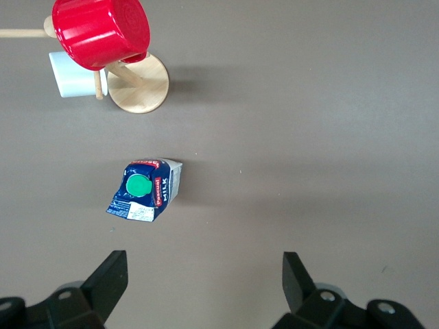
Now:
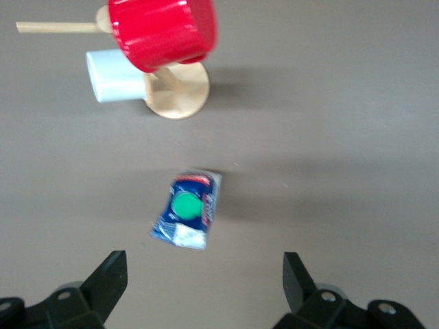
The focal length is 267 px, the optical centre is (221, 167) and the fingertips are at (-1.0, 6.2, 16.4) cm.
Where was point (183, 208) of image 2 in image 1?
[134, 187]
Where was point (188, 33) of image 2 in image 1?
[116, 38]
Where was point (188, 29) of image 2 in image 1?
[116, 35]
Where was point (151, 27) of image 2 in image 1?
[87, 33]
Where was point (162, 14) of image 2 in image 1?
[94, 22]
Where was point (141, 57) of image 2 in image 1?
[84, 58]
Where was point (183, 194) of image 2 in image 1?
[134, 175]
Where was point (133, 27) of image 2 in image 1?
[73, 33]
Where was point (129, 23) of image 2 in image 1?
[69, 30]
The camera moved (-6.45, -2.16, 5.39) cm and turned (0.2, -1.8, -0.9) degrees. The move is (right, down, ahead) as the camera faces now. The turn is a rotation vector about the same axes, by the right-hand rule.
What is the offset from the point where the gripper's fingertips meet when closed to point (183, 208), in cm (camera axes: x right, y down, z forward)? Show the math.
In image 1: (134, 187)
Lens distortion: small
Without the rotation = (134, 187) rotated by (-0.2, 1.8, 0.9) degrees = (143, 186)
Parallax in x = 143 − 183 = -40 px
Pixels from centre = 143 − 221 = -78 px
Depth = (focal length × move right − pixels from centre × move ahead) / parallax = (267 × (-6.45) − (-78) × 5.39) / (-40) = (-1722.15 − (-420.42)) / (-40) = -1301.73 / (-40) = 32.5 cm
Right of the camera = (x − centre x) × depth / focal length = (183 − 221) × 32.5 / 267 = -4.6 cm
Down from the camera = (y − centre y) × depth / focal length = (208 − 167) × 32.5 / 267 = 5.0 cm
From the fingertips = (right, down, depth) − fingertips = (-4.6, 5.0, 32.5) − (-1.0, 6.2, 16.4) = (-3.6, -1.2, 16.1) cm
Between the fingers? no
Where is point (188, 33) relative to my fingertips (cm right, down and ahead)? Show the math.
In image 1: (116, 38)
Lens distortion: small
Without the rotation = (116, 38) rotated by (-0.2, 1.8, 0.9) degrees = (128, 39)
Parallax in x = 128 − 188 = -60 px
Pixels from centre = 128 − 221 = -93 px
Depth = (focal length × move right − pixels from centre × move ahead) / parallax = (267 × (-6.45) − (-93) × 5.39) / (-60) = (-1722.15 − (-501.27)) / (-60) = -1220.88 / (-60) = 20.3 cm
Right of the camera = (x − centre x) × depth / focal length = (188 − 221) × 20.3 / 267 = -2.5 cm
Down from the camera = (y − centre y) × depth / focal length = (33 − 167) × 20.3 / 267 = -10.2 cm
From the fingertips = (right, down, depth) − fingertips = (-2.5, -10.2, 20.3) − (-1.0, 6.2, 16.4) = (-1.5, -16.4, 3.9) cm
Between the fingers? no
